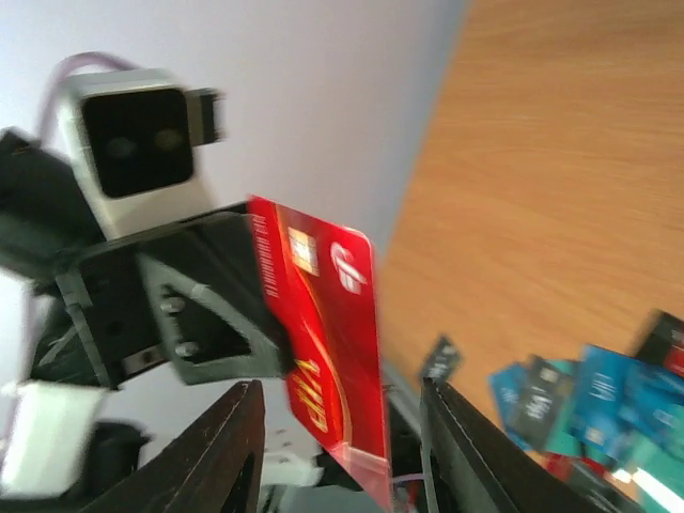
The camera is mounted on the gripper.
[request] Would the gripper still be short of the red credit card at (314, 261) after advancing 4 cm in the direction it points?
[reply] No.
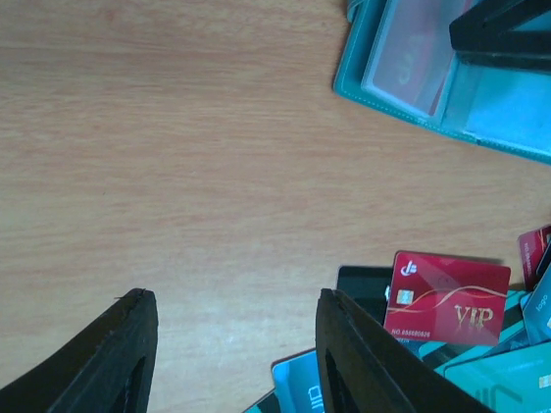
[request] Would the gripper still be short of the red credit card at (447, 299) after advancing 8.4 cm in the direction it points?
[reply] Yes.
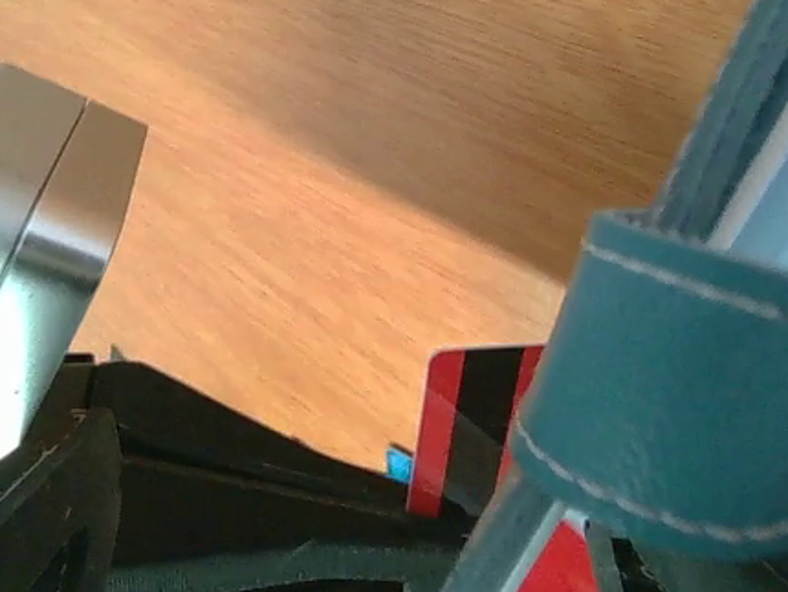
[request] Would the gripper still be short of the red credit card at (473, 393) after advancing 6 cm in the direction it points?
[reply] No.
